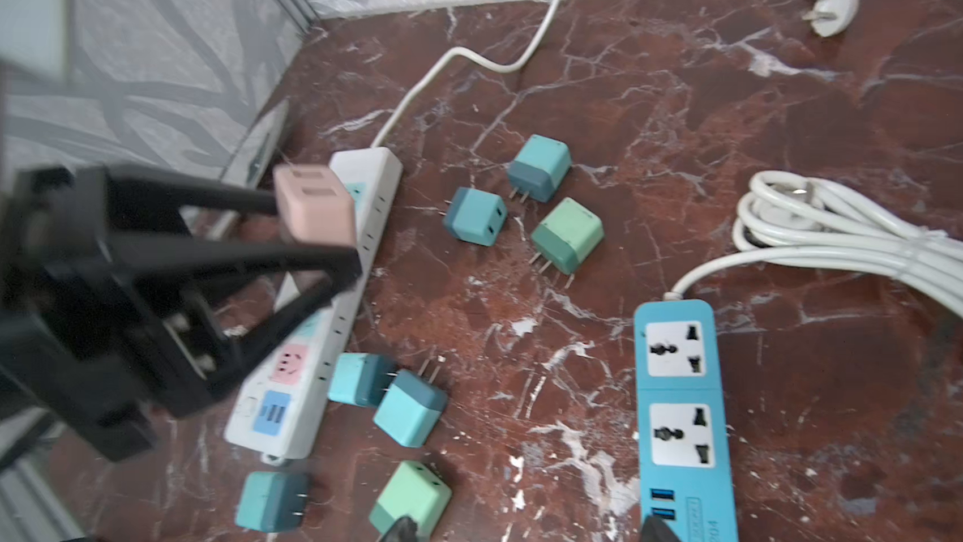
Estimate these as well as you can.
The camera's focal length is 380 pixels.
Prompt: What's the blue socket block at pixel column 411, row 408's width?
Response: I'd say 4.5 centimeters.

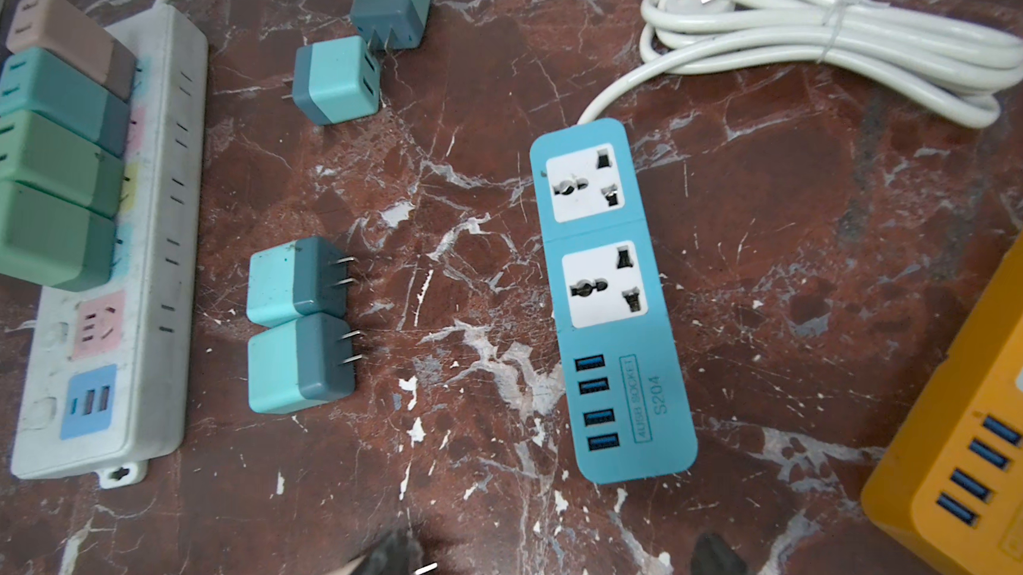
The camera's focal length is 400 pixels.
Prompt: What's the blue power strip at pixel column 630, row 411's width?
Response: I'd say 4.9 centimeters.

